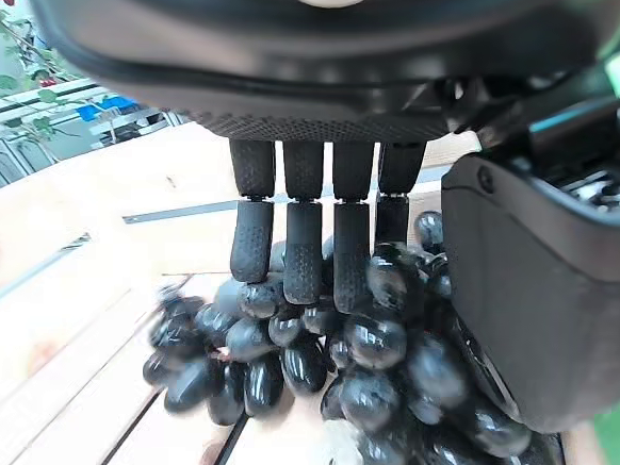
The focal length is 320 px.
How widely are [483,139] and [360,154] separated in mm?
63

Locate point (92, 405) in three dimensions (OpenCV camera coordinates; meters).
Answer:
(-0.144, 0.114, 0.215)

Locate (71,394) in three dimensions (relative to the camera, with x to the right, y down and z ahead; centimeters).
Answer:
(-16.9, 11.5, 23.1)

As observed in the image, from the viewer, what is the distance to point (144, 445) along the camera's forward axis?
0.178 m

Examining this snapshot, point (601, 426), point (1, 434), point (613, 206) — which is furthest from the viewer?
point (1, 434)

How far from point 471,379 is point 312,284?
60mm

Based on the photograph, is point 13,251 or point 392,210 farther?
point 13,251

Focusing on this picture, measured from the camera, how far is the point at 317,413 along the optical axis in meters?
0.156

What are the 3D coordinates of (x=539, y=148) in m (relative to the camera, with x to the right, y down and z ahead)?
(0.036, -0.013, 0.049)

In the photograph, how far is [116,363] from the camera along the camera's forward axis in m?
0.246

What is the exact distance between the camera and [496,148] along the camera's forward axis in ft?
0.183

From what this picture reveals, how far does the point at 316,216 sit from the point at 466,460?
3.63 inches

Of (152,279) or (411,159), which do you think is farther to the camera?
(152,279)

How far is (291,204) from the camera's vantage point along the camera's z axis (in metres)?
0.129

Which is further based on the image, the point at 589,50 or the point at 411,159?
the point at 411,159

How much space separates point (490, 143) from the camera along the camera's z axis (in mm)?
58

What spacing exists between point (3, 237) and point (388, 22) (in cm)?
32.5

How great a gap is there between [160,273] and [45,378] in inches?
4.69

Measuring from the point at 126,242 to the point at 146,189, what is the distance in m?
0.065

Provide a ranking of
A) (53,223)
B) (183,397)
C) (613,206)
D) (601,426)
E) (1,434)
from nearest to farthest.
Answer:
1. (613,206)
2. (601,426)
3. (183,397)
4. (1,434)
5. (53,223)

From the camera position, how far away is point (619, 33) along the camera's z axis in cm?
4.3

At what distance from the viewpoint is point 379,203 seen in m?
0.133

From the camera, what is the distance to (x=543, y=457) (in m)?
0.092
